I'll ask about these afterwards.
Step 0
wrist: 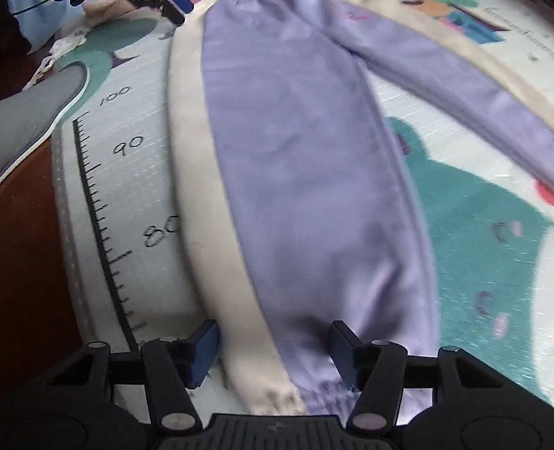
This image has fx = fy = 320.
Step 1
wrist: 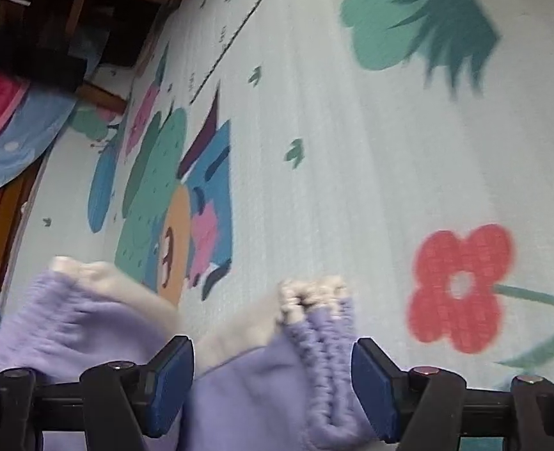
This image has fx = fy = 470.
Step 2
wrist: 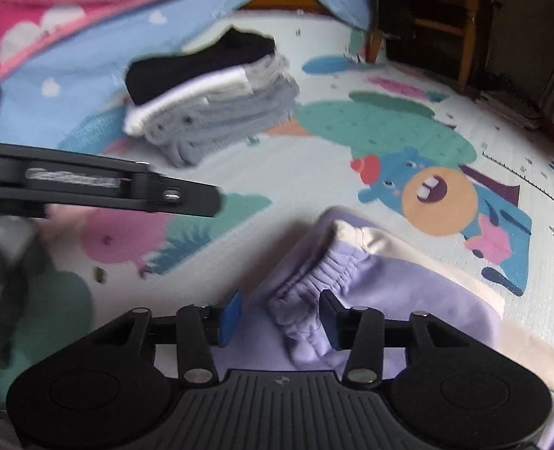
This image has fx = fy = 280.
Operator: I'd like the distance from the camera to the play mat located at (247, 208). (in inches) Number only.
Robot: 11.9
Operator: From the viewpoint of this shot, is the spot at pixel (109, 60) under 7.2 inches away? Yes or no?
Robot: No
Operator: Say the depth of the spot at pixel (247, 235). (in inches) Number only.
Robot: 10.8
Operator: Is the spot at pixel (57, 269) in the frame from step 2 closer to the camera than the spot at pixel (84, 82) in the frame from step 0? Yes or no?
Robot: Yes
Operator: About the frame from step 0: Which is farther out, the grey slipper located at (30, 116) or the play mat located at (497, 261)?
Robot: grey slipper
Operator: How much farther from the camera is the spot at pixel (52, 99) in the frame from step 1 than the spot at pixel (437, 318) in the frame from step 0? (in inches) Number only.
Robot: 38.0
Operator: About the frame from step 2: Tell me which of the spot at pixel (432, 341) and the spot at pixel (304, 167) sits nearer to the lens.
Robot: spot at pixel (432, 341)
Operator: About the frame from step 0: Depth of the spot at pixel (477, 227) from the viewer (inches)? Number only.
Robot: 7.8
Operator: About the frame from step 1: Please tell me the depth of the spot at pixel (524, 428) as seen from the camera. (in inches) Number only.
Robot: 2.6
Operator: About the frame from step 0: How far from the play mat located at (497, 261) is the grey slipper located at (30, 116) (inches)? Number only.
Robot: 17.7
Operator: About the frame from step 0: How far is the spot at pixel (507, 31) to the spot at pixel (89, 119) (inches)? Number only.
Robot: 26.3
